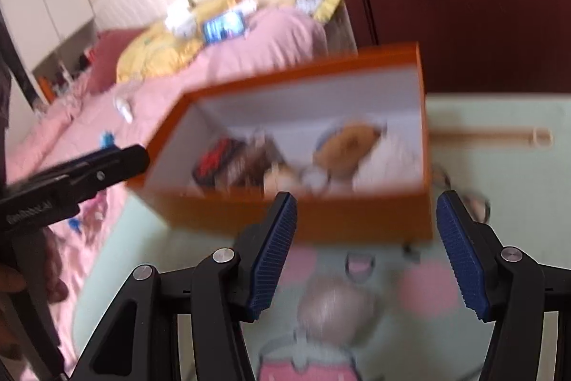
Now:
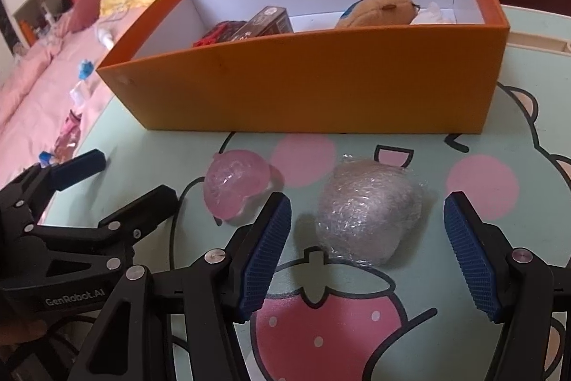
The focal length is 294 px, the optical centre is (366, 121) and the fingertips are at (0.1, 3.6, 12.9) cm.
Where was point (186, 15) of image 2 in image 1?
[194, 122]
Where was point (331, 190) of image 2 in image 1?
[309, 295]
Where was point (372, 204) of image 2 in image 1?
[338, 306]
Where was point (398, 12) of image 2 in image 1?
[360, 147]
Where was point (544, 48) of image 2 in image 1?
[506, 145]
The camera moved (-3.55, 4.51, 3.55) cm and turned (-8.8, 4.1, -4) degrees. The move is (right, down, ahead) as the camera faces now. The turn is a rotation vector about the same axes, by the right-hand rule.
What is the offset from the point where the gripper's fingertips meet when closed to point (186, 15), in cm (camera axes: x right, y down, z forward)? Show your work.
Match in image 1: (194, 122)
Lens distortion: too large to triangulate
Depth by eye ~ 22.2 cm
Right of the camera ~ -16.6 cm
Down from the camera ~ -9.8 cm
Offset = (right, down, depth) - fingertips = (-16.6, -9.8, 22.2) - (0.1, 3.6, 12.9) = (-16.7, -13.4, 9.3) cm
Is that point where the fingertips would close? no
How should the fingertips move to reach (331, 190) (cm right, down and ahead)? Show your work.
Match in image 1: (309, 295)
Lens distortion: too large to triangulate
Depth by eye ~ 10.9 cm
Right of the camera = (x - centre x) * depth / focal length = (331 - 366) * 10.9 / 294 = -1.3 cm
Down from the camera = (y - centre y) * depth / focal length = (190 - 121) * 10.9 / 294 = 2.6 cm
Offset = (right, down, depth) - fingertips = (-1.3, 2.6, 10.9) - (0.1, 3.6, 12.9) = (-1.4, -1.0, -2.0) cm
Is that point where the fingertips would close? maybe
